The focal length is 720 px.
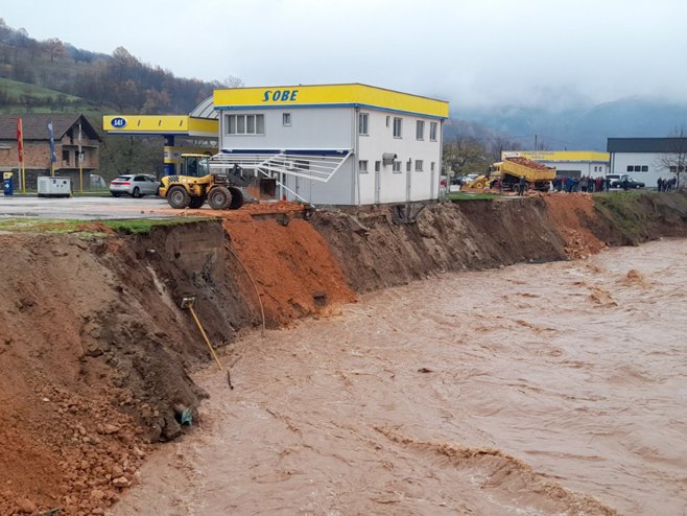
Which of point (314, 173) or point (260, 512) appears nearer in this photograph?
point (260, 512)

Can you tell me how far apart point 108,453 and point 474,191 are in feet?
146

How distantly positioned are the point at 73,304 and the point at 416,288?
17.8m

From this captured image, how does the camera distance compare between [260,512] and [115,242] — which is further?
[115,242]

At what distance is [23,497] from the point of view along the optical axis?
10398 mm

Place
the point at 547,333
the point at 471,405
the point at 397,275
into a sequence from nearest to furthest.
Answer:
1. the point at 471,405
2. the point at 547,333
3. the point at 397,275

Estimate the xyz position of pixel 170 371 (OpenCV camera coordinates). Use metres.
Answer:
(-3.45, 2.26, 14.46)

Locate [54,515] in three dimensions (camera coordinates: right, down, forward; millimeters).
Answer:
(-4138, 3689, 10391)

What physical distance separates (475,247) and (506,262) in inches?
92.7

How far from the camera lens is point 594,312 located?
85.9 ft

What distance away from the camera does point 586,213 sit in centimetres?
4797

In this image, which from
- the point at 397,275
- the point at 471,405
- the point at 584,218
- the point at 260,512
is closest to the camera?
the point at 260,512

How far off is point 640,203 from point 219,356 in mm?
43663

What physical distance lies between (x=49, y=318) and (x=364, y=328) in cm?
1116

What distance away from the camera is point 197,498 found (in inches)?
459

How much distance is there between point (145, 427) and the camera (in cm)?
1321

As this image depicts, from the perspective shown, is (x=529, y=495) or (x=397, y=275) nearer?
(x=529, y=495)

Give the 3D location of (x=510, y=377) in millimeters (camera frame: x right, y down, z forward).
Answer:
(4196, 3013, 18266)

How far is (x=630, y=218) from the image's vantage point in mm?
50688

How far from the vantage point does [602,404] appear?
642 inches

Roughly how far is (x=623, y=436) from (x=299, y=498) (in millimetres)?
6898

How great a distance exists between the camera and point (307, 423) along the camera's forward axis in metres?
14.9

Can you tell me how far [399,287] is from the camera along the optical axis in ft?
98.6
